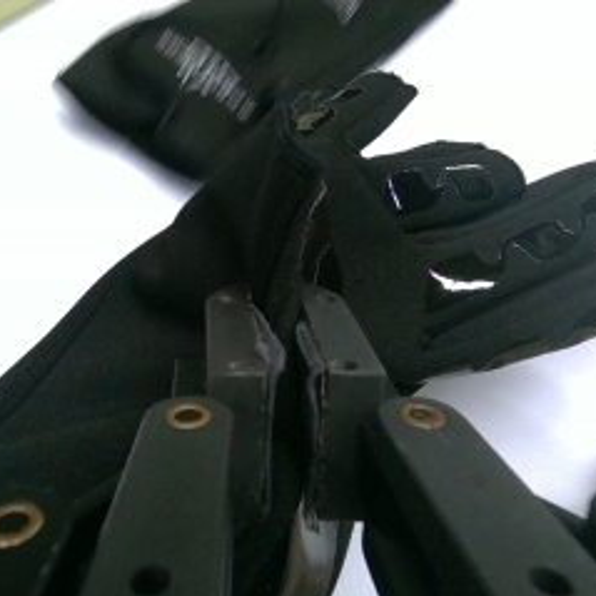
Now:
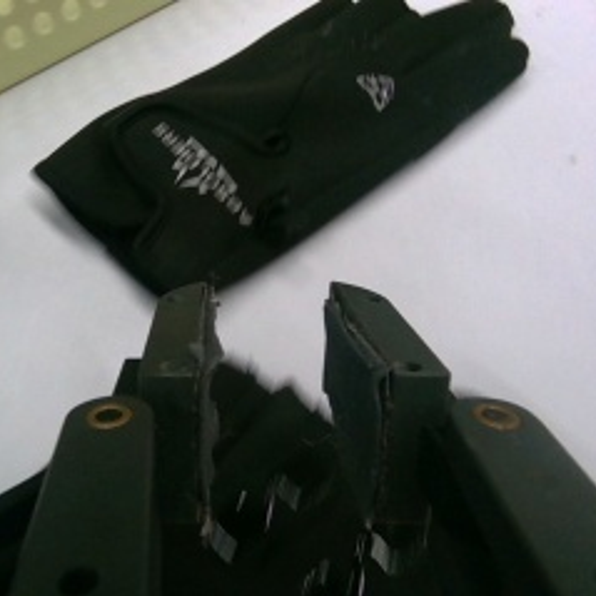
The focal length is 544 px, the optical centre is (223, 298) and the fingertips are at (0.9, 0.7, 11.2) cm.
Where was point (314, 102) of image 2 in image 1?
[292, 16]
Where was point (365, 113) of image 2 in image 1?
[334, 24]
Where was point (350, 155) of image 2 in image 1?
[329, 55]
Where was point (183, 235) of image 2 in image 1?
[196, 124]
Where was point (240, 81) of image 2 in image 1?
[224, 1]
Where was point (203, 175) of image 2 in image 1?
[203, 81]
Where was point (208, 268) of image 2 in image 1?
[221, 148]
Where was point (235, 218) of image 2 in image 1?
[234, 115]
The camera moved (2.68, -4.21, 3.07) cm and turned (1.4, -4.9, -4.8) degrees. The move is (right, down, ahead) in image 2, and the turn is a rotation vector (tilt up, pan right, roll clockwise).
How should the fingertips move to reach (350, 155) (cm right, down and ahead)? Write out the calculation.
Match in image 1: (329, 55)
Lens distortion: small
Corrected for the turn = (329, 55) rotated by (-1.4, 4.9, 4.8) degrees = (397, 77)
Shift in y = 77 - 155 = -78 px
Pixels from centre = 77 - 298 = -221 px
Depth = (focal length × move down - pixels from centre × move ahead) / shift = (544 × (-4.21) - (-221) × 3.07) / (-78) = (-2290.24 - (-678.47)) / (-78) = -1611.77 / (-78) = 20.7 cm
Right of the camera = (x - centre x) × depth / focal length = (350 - 223) × 20.7 / 544 = 4.8 cm
Down from the camera = (y - centre y) × depth / focal length = (155 - 298) × 20.7 / 544 = -5.4 cm
From the fingertips = (right, down, depth) - fingertips = (4.8, -5.4, 20.7) - (0.9, 0.7, 11.2) = (3.9, -6.1, 9.5) cm
Is that point where the fingertips would close? no
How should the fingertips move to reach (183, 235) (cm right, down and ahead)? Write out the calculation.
Match in image 1: (196, 124)
Lens distortion: small
Corrected for the turn = (196, 124) rotated by (-1.4, 4.9, 4.8) degrees = (257, 139)
Shift in y = 139 - 235 = -96 px
Pixels from centre = 139 - 298 = -159 px
Depth = (focal length × move down - pixels from centre × move ahead) / shift = (544 × (-4.21) - (-159) × 3.07) / (-96) = (-2290.24 - (-488.13)) / (-96) = -1802.11 / (-96) = 18.8 cm
Right of the camera = (x - centre x) × depth / focal length = (183 - 223) × 18.8 / 544 = -1.4 cm
Down from the camera = (y - centre y) × depth / focal length = (235 - 298) × 18.8 / 544 = -2.2 cm
From the fingertips = (right, down, depth) - fingertips = (-1.4, -2.2, 18.8) - (0.9, 0.7, 11.2) = (-2.3, -2.9, 7.6) cm
Is that point where the fingertips would close? no
